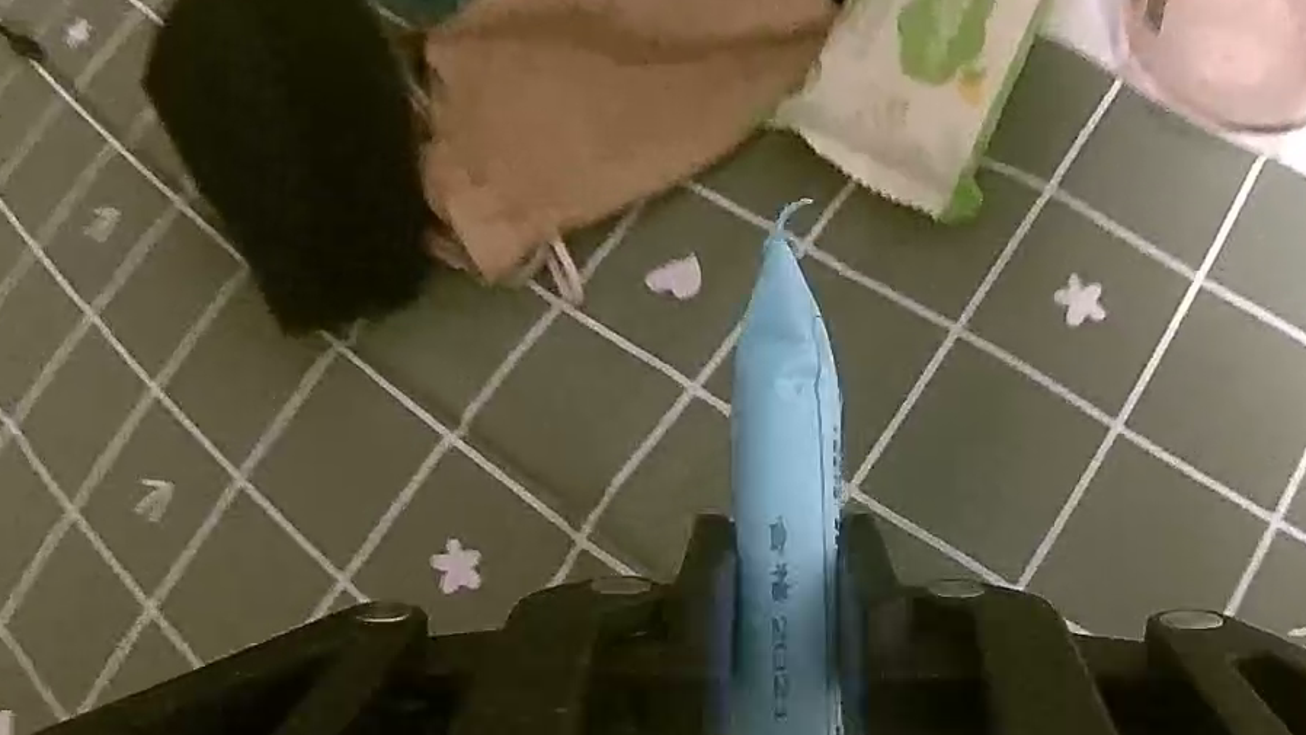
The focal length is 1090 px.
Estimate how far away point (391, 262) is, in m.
0.277
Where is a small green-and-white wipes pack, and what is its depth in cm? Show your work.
Position in the image: (940, 21)
Edges: (845, 7), (1014, 79)
Apparent size = sqrt((1014 - 845)^2 + (79 - 7)^2) = 184 px
Real size ≈ 4.9 cm
Depth = focal length * real size / apparent size = 1090 * 4.9 / 184 = 29.0 cm
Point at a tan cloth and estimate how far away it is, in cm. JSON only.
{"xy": [633, 54], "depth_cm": 28.8}
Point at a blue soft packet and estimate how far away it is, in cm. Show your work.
Position in the image: (786, 383)
Edges: (735, 524), (836, 524)
Apparent size = 836 - 735 = 101 px
Real size ≈ 1.2 cm
Depth = focal length * real size / apparent size = 1090 * 1.2 / 101 = 13.0 cm
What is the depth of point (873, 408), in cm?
26.2
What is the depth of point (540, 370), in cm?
27.6
